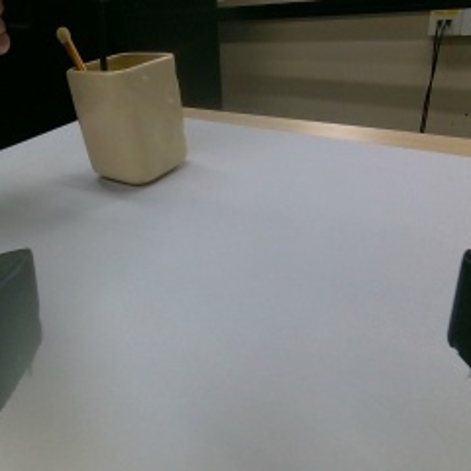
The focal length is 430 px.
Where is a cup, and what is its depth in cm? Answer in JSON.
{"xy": [128, 118], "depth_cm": 38.1}
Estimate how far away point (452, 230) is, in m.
0.291
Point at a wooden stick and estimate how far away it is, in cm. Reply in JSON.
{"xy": [69, 44], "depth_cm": 39.9}
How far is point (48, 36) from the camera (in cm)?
88.6
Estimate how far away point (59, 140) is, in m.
0.592
